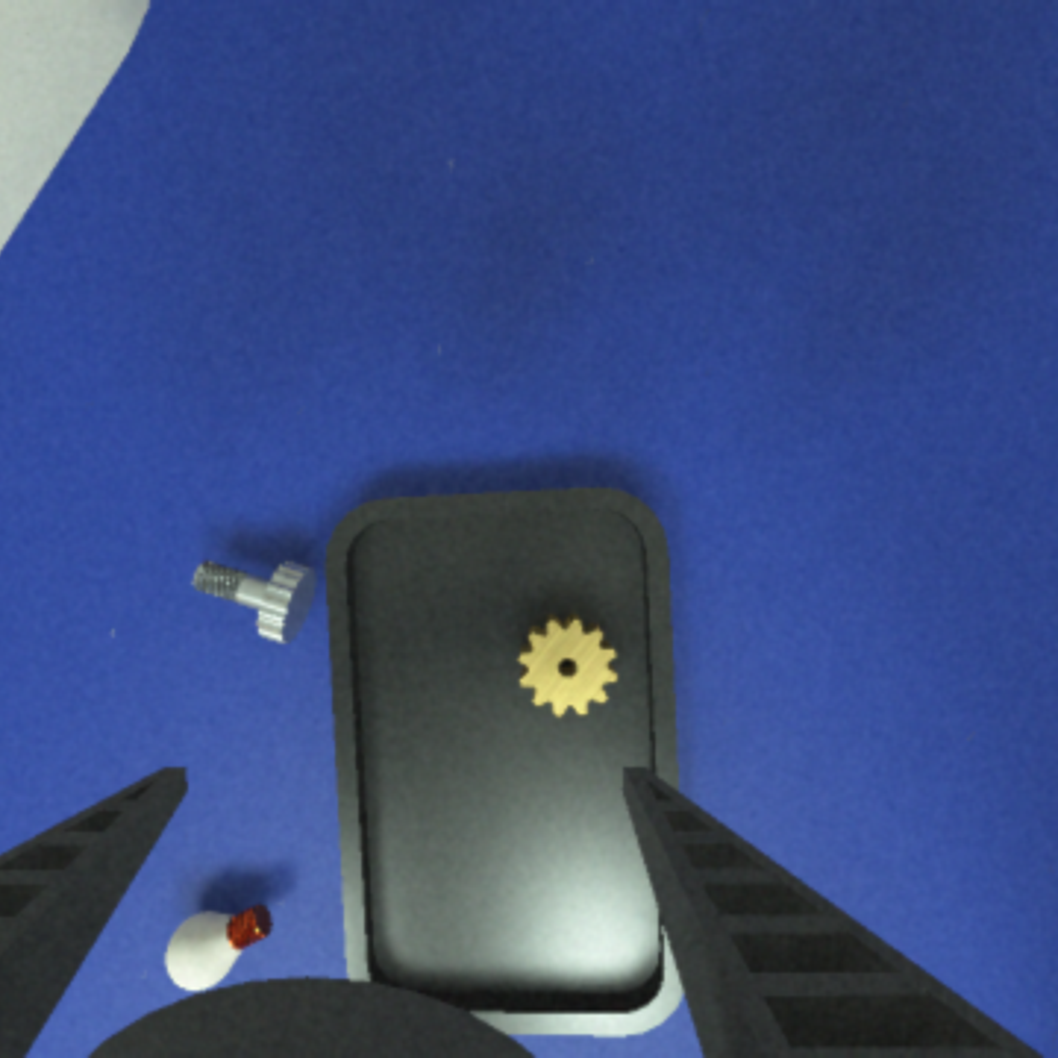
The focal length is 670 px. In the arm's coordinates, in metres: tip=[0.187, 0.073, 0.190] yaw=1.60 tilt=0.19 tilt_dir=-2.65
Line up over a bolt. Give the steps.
Bolt: at (274, 598)
Where the gripper would land: (456, 673)
Offset right in the picture ≈ -0.059 m
Offset up in the picture ≈ 0.031 m
Picture right, in the arm's axes = (cos(yaw), sin(yaw)) = (cos(1.60), sin(1.60)) = (-0.029, 1.000)
Picture up, in the arm's axes = (-sin(yaw), cos(yaw)) = (-1.000, -0.029)
Move = offset right × picture right + offset up × picture up = -0.059 × (-0.029, 1.000) + 0.031 × (-1.000, -0.029) = (-0.029, -0.060) m
New position = tip + move = (0.187, 0.073) + (-0.029, -0.060) = (0.158, 0.013) m
Length of the move = √((-0.029)² + (-0.060)²) = 0.067 m
Lined up before moving (within 0.02 m)? 0.067 ≥ 0.02, so no
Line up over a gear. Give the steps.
Gear: at (568, 680)
Where the gripper would land: (456, 673)
Offset right in the picture ≈ 0.041 m
Offset up in the picture ≈ 0.003 m
Picture right, in the arm's axes = (cos(yaw), sin(yaw)) = (cos(1.60), sin(1.60)) = (-0.029, 1.000)
Picture up, in the arm's axes = (-sin(yaw), cos(yaw)) = (-1.000, -0.029)
Move = offset right × picture right + offset up × picture up = 0.041 × (-0.029, 1.000) + 0.003 × (-1.000, -0.029) = (-0.004, 0.041) m
New position = tip + move = (0.187, 0.073) + (-0.004, 0.041) = (0.183, 0.114) m
Length of the move = √((-0.004)² + 0.041²) = 0.041 m
Lined up before moving (within 0.02 m)? 0.041 ≥ 0.02, so no
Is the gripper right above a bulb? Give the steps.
Bulb: at (213, 944)
Where the gripper would land: (456, 673)
Offset right in the picture ≈ -0.087 m
Offset up in the picture ≈ -0.097 m
Picture right, in the arm's axes = (cos(yaw), sin(yaw)) = (cos(1.60), sin(1.60)) = (-0.029, 1.000)
Picture up, in the arm's axes = (-sin(yaw), cos(yaw)) = (-1.000, -0.029)
Move = offset right × picture right + offset up × picture up = -0.087 × (-0.029, 1.000) + (-0.097) × (-1.000, -0.029) = (0.100, -0.084) m
New position = tip + move = (0.187, 0.073) + (0.100, -0.084) = (0.287, -0.011) m
Length of the move = √(0.100² + (-0.084)²) = 0.131 m
Lined up (within 0.02 m)? 0.131 ≥ 0.02, so no
